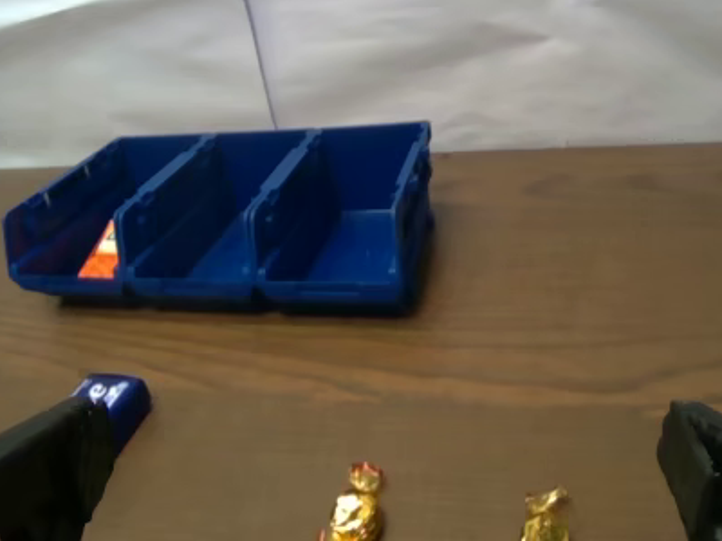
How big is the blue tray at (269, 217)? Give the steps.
Physical size ≈ 30.9 cm
Edges: (4, 229), (430, 215)
Size in the image = √((430 - 4)² + (229 - 215)²) = 426 px
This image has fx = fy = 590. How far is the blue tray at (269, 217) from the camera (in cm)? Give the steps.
Depth = focal length · physical size / size in the image = 590 · 30.9 / 426 = 42.8 cm
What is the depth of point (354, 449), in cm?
30.5
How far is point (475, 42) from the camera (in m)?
0.546
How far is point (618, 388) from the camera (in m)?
0.316
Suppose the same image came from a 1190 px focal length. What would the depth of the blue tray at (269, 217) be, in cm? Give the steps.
Depth = focal length · physical size / size in the image = 1190 · 30.9 / 426 = 86.3 cm
